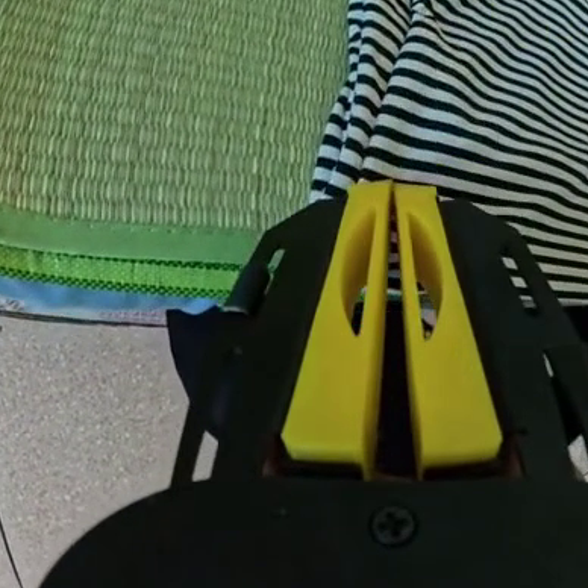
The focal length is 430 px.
### Which has the lower depth value, the point at (143,332) or the point at (511,11)?
the point at (511,11)

### Estimate how far from the lens the point at (528,15) is. Answer in centimeters. A rough figure will do.
30cm

### Which sits closer to the camera, the point at (231,229) or the point at (546,87), in this frame?
the point at (231,229)

### What's the camera depth reading for the point at (217,159), in centimeters? A rough figure will do.
24cm

